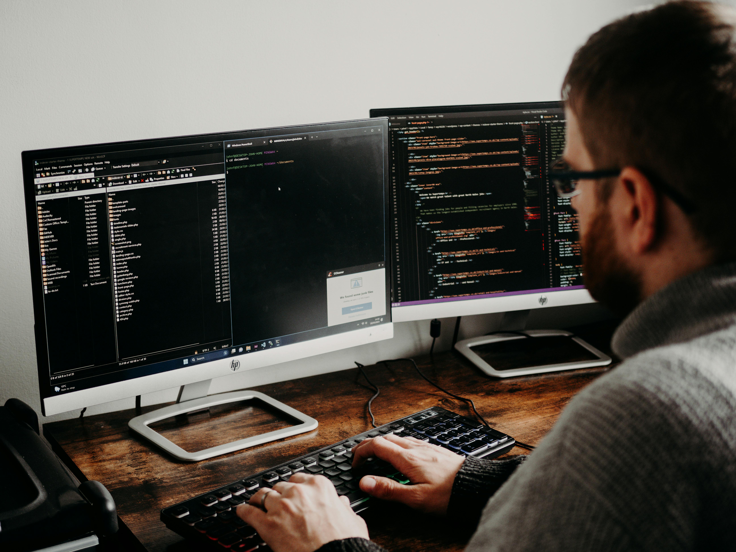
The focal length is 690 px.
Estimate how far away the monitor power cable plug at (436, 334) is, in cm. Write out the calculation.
Edges: (433, 318), (432, 356)
Actual span ≈ 9.0 cm
Span in the image = √((433 − 432)² + (356 − 318)²) = 38 px
Distance from the camera = focal length × actual span / span in the image = 690 × 9.0 / 38 = 163.4 cm
